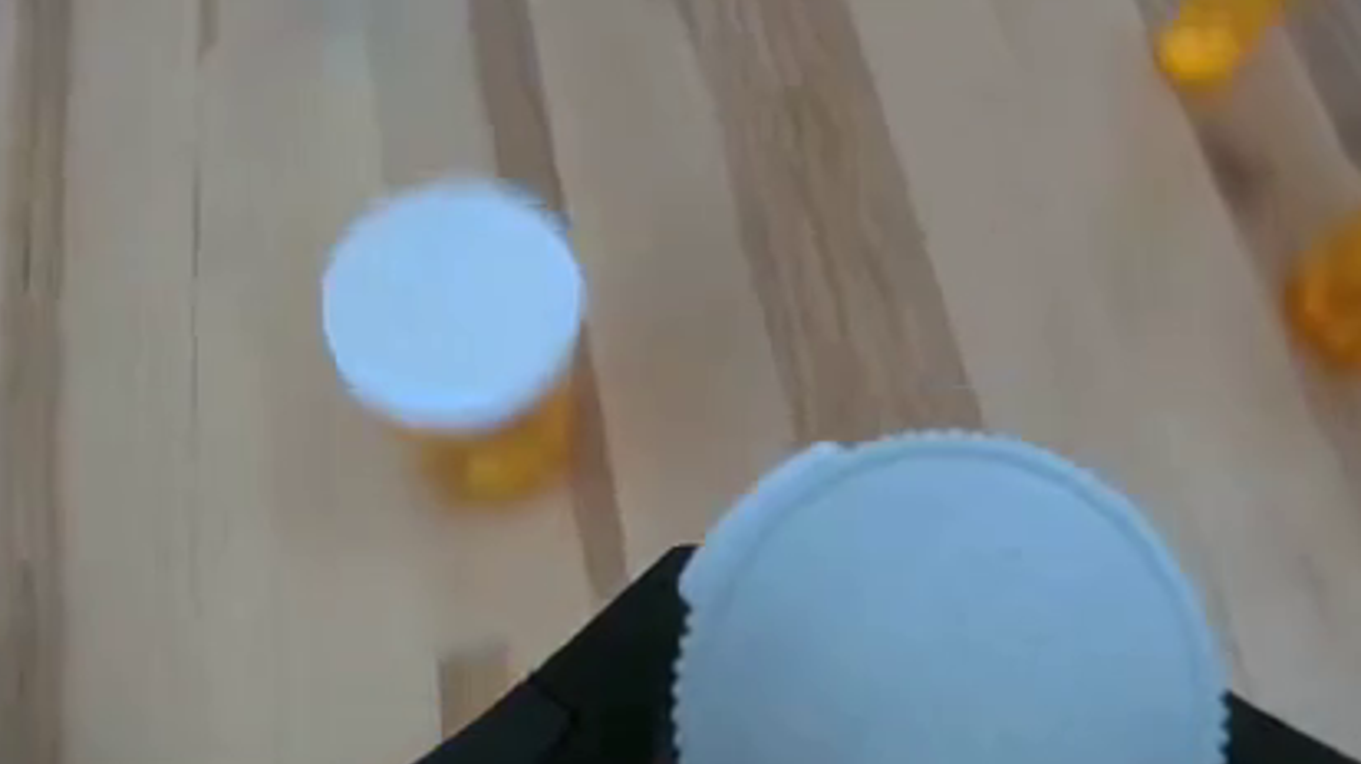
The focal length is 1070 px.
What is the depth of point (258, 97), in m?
0.276
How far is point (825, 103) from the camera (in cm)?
29.2
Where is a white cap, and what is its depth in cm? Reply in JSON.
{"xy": [950, 683], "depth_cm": 5.5}
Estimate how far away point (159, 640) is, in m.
0.223
